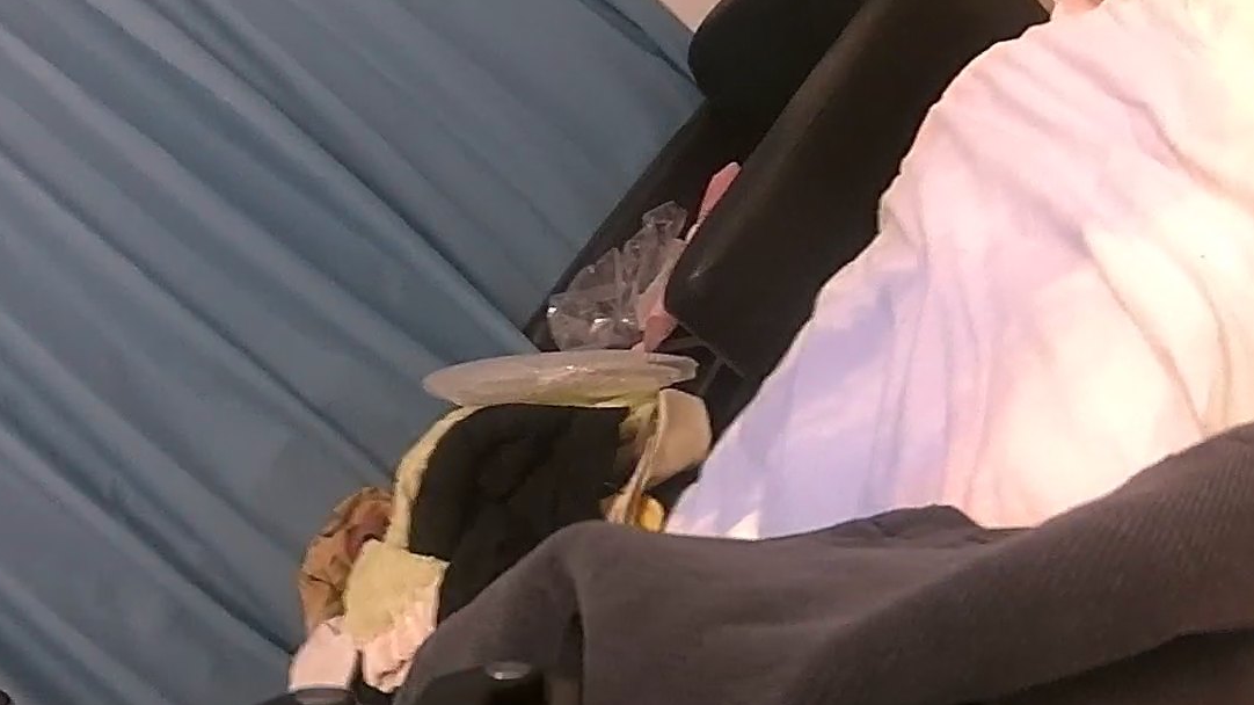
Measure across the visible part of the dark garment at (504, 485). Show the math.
True span ≈ 30.4 cm
Edges: (409, 548), (622, 409)
Span in the image = √((622 − 409)² + (548 − 409)²) = 254 px
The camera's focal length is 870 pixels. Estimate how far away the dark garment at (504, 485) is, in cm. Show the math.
Distance = focal length × true span / span in the image = 870 × 30.4 / 254 = 104.1 cm
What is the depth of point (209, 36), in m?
1.245
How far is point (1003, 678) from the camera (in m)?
0.074
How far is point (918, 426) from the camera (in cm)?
33.6
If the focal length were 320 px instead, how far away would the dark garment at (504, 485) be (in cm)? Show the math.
Distance = focal length × true span / span in the image = 320 × 30.4 / 254 = 38.3 cm
